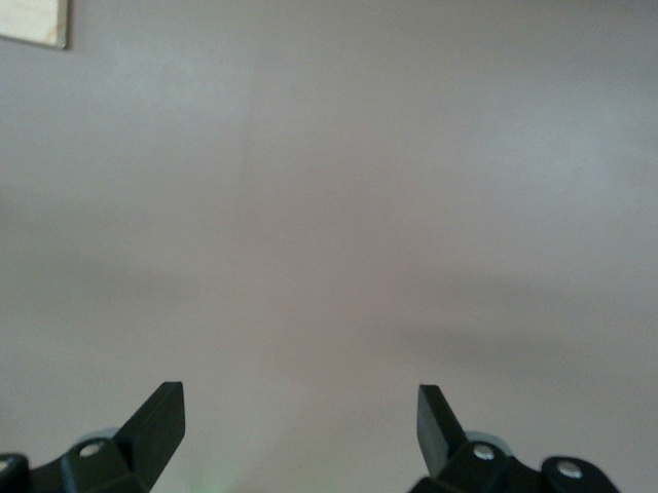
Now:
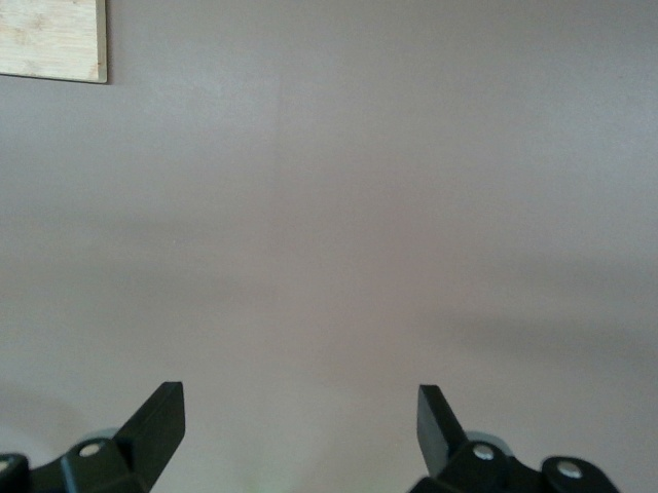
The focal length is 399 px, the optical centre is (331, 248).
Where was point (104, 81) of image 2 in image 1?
[62, 46]
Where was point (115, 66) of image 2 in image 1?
[76, 31]
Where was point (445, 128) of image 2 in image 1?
[411, 131]
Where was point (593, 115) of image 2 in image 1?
[541, 132]
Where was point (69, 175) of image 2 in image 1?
[12, 143]
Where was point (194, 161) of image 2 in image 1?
[158, 141]
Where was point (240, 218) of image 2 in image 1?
[203, 203]
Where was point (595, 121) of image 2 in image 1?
[542, 137]
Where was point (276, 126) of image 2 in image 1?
[247, 113]
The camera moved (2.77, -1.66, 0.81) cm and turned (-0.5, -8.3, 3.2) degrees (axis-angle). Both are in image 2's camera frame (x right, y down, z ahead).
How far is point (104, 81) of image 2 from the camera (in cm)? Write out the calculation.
Match in image 1: (62, 46)
Lens distortion: small
With the camera's turn undone = (62, 46) rotated by (0.5, 8.3, -3.2) degrees = (128, 71)
Shift in x = 128 − 104 = 24 px
Pixels from centre = 128 − 331 = -203 px
Depth = (focal length × move right − pixels from centre × move ahead) ÷ shift = (399 × 2.77 − (-203) × 0.81) ÷ 24 = (1105.23 − (-164.43)) ÷ 24 = 1269.66 ÷ 24 = 52.9 cm
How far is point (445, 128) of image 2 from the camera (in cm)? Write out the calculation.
Match in image 1: (411, 131)
Lens distortion: small
With the camera's turn undone = (411, 131) rotated by (0.5, 8.3, -3.2) degrees = (466, 116)
Shift in x = 466 − 445 = 21 px
Pixels from centre = 466 − 331 = 135 px
Depth = (focal length × move right − pixels from centre × move ahead) ÷ shift = (399 × 2.77 − 135 × 0.81) ÷ 21 = (1105.23 − 109.35) ÷ 21 = 995.88 ÷ 21 = 47.4 cm
